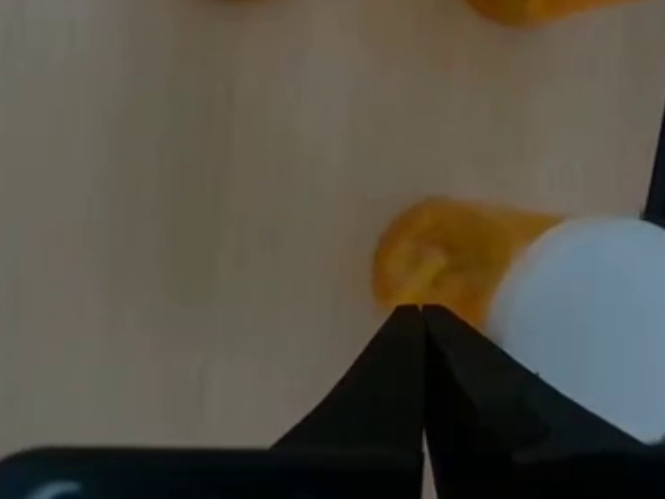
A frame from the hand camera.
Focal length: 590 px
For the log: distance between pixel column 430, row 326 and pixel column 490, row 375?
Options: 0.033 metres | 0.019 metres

0.019 metres

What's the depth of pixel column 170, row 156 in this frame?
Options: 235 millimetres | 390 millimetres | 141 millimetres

141 millimetres

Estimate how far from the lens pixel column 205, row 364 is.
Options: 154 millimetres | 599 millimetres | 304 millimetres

154 millimetres

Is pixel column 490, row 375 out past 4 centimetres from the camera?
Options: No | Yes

Yes

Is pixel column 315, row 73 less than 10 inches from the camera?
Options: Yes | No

Yes

